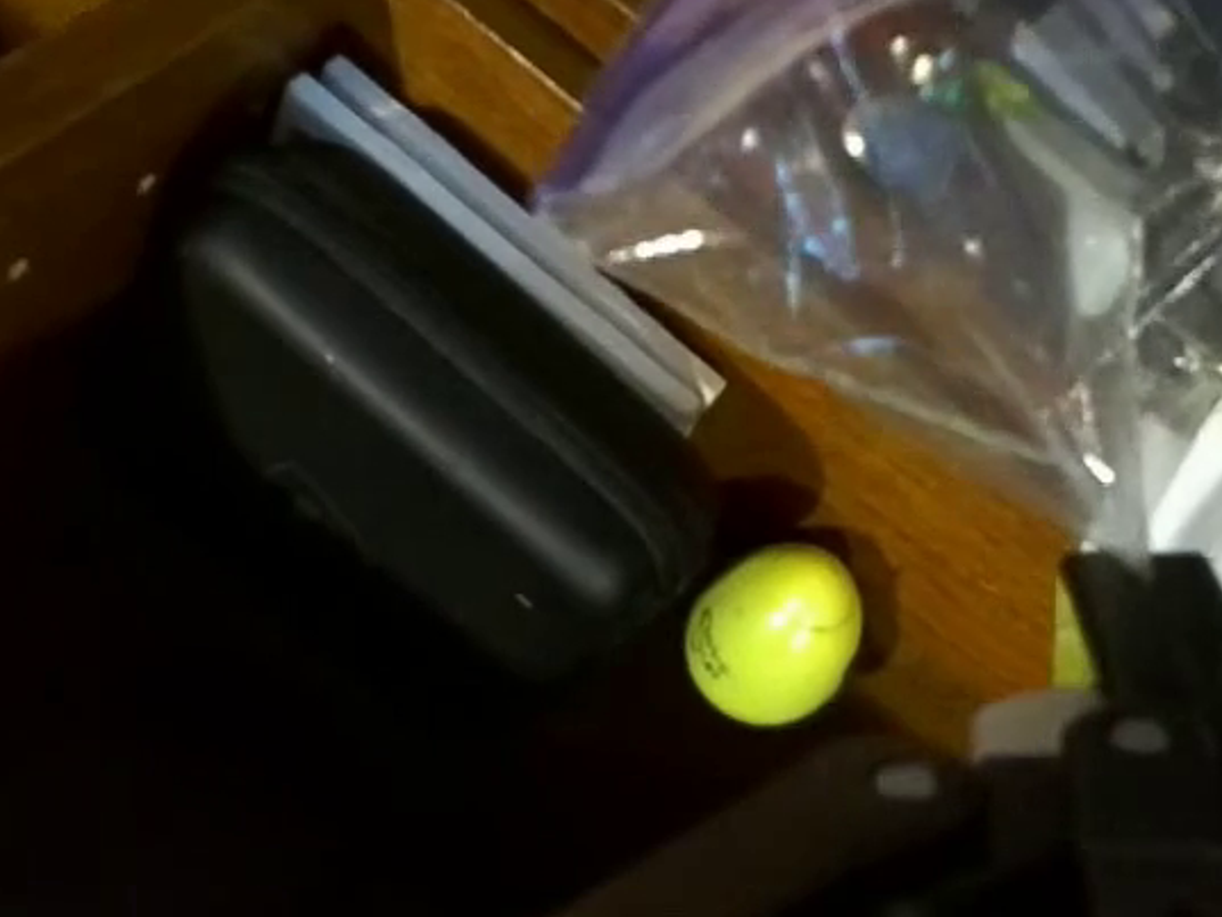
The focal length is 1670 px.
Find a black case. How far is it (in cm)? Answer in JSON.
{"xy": [431, 408], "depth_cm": 31.6}
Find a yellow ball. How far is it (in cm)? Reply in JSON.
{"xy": [774, 631], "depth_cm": 36.4}
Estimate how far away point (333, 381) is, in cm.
31.8
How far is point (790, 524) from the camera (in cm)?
38.1
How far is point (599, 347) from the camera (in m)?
0.345
